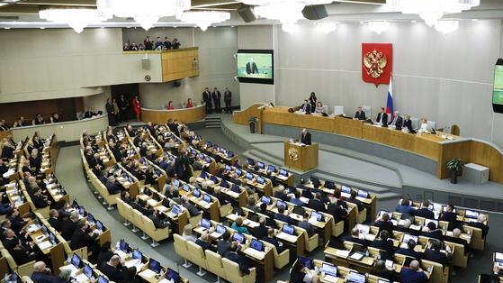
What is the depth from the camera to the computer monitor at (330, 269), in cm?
852.3
